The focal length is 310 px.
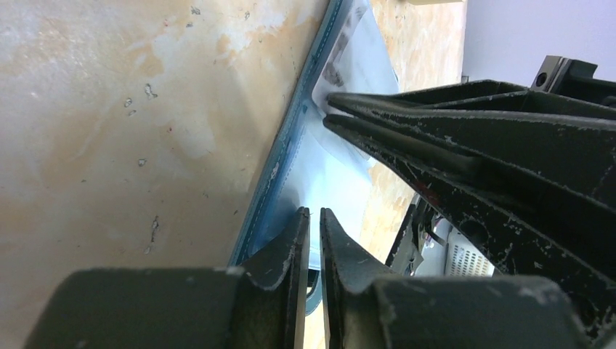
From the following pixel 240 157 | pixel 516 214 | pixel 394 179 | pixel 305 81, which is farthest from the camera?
pixel 394 179

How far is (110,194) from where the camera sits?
7.9 cm

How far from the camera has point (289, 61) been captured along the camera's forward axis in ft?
0.440

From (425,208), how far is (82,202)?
405mm

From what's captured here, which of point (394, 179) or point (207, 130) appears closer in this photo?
point (207, 130)

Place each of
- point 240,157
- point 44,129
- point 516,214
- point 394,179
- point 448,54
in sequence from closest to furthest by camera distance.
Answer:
point 44,129, point 516,214, point 240,157, point 394,179, point 448,54

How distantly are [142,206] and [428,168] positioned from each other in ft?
0.311

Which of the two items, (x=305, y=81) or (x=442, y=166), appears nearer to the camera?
(x=442, y=166)

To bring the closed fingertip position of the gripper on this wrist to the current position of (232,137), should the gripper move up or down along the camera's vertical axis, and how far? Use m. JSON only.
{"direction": "up", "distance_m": 0.033}

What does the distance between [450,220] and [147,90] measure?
10.6 centimetres

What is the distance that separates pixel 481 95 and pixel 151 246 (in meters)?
0.148

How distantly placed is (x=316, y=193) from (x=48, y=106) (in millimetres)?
119

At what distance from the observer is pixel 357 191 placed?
0.216 m

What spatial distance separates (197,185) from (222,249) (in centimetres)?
2.9

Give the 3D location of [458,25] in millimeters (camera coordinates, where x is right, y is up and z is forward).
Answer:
(218, 224, 467)

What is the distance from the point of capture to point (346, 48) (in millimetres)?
166

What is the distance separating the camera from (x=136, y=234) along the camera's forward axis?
8.8cm

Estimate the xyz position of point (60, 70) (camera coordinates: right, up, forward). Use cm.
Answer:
(-5.4, 2.2, 6.6)

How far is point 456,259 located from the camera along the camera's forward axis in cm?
81.1

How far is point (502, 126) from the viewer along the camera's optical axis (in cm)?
9.6

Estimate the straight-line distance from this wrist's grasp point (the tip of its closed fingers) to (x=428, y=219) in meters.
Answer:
0.331

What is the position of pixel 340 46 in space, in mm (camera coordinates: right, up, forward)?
(14, 65, 160)

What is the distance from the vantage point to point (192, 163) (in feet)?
0.328

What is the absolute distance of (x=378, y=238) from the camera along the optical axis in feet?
0.970

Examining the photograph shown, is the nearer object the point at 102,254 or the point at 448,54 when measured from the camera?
the point at 102,254

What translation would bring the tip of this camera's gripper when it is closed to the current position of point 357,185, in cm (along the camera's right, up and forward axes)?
(3.0, 1.2, 6.3)

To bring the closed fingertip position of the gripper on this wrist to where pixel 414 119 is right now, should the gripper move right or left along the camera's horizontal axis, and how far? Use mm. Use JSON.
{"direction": "right", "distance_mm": 37}
